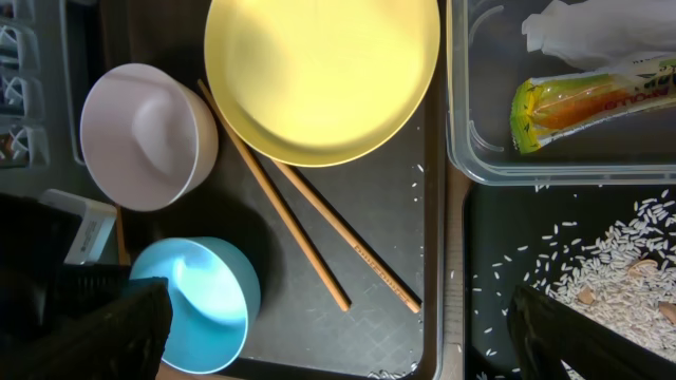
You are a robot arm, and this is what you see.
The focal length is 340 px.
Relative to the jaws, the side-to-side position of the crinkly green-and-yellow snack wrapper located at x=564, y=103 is 0.146 m right.
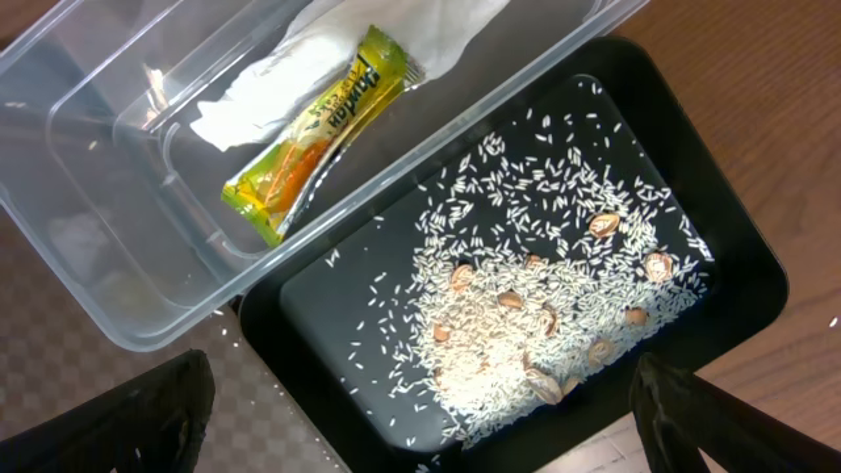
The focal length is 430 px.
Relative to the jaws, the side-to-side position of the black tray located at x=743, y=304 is 0.200 m right.
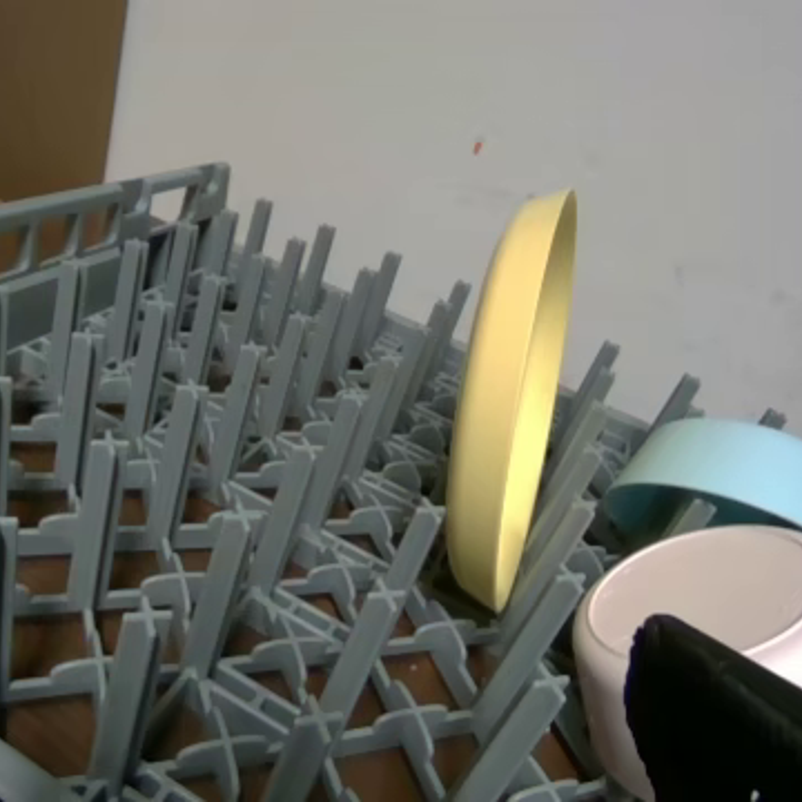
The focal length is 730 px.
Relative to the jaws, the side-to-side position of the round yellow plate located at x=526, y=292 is 0.078 m right.
